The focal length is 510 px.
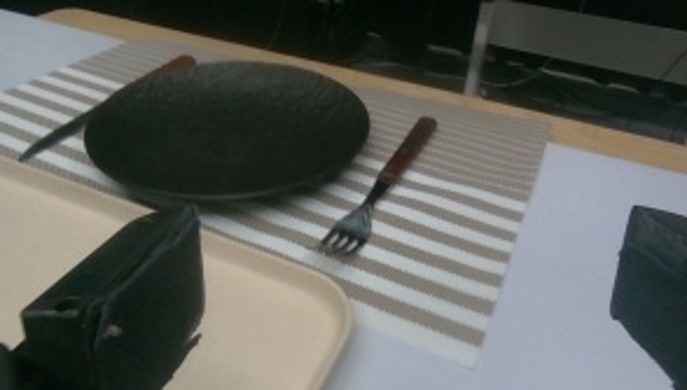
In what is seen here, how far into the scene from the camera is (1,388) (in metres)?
0.055

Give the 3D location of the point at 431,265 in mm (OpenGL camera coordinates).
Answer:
(53, -42, -302)

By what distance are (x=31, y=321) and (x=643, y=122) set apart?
2.088 meters

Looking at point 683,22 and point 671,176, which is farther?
point 683,22

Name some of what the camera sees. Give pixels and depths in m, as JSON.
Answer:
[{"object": "fork", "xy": [377, 183], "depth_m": 0.362}, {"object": "dark round plate", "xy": [225, 127], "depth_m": 0.408}]

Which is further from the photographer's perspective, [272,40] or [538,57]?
[538,57]

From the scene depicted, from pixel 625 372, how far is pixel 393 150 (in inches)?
8.85

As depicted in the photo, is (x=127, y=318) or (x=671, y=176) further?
(x=671, y=176)

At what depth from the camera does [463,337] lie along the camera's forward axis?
0.851 feet

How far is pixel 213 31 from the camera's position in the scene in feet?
5.459

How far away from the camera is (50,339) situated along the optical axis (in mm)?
61

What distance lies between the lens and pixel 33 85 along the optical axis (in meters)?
0.471

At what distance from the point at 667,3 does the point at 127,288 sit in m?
2.041

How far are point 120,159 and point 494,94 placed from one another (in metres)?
1.774

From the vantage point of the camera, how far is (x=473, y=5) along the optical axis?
1970mm

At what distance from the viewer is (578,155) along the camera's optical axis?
410 mm

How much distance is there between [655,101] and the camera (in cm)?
193.6

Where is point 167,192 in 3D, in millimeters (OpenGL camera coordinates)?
(-106, 1, -310)
